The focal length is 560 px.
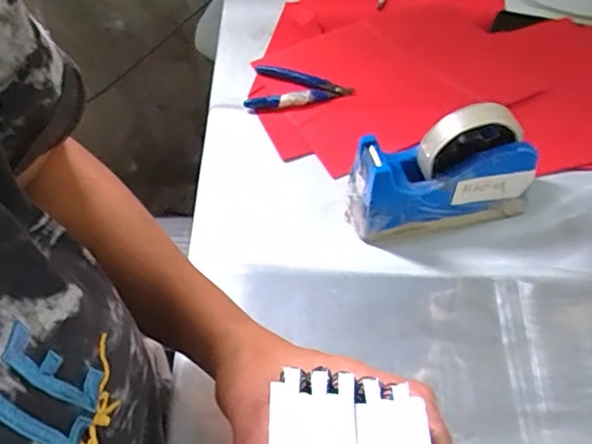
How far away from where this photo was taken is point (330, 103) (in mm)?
636

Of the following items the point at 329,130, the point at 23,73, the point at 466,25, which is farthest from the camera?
the point at 466,25

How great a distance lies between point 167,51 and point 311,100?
19.65 inches

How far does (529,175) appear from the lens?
1.622ft

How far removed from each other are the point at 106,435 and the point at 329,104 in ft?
1.573

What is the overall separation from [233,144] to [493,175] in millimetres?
280

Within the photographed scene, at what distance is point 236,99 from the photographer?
655mm

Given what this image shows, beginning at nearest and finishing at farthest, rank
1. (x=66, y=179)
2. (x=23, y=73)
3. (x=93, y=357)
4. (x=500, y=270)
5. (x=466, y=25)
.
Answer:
(x=93, y=357), (x=23, y=73), (x=66, y=179), (x=500, y=270), (x=466, y=25)

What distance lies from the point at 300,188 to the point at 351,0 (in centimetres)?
32.0

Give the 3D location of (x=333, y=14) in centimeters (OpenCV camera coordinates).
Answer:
(4.9, -27.4, 74.4)

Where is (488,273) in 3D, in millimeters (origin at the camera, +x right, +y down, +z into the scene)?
(168, 45, 492)

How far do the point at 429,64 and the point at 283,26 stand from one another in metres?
0.205

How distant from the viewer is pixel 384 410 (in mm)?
230

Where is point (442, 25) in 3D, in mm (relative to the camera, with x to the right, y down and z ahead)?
(181, -243, 700)

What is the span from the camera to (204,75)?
103.1 cm

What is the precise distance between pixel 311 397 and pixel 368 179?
27.5 centimetres

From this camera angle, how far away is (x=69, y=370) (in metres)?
0.210

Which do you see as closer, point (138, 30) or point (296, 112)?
point (296, 112)

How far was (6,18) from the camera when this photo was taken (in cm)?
24.8

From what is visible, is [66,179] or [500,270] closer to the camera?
[66,179]

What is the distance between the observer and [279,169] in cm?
59.6

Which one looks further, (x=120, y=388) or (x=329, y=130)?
(x=329, y=130)

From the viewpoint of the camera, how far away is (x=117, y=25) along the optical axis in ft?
3.205
